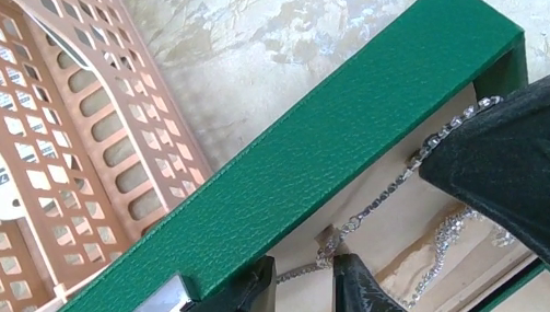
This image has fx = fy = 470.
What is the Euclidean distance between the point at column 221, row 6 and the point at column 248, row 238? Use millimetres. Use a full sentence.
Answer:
In the real scene, the point at column 221, row 6 and the point at column 248, row 238 are separated by 297 millimetres, point to point.
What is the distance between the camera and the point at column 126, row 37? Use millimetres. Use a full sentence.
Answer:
From the viewpoint of this photo, the point at column 126, row 37 is 372 millimetres away.
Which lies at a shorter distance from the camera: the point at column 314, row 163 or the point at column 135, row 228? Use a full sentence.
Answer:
Between the point at column 314, row 163 and the point at column 135, row 228, the one that comes first in depth is the point at column 314, row 163.
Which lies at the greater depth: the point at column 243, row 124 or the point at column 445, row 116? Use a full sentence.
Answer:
Of the point at column 243, row 124 and the point at column 445, row 116, the more remote from the camera is the point at column 243, row 124.
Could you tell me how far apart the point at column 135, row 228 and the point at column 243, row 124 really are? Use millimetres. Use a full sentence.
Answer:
As the crow flies, the point at column 135, row 228 to the point at column 243, row 124 is 113 millimetres.
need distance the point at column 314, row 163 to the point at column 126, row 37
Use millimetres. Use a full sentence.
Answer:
The 3D distance between the point at column 314, row 163 and the point at column 126, row 37 comes to 297 millimetres.
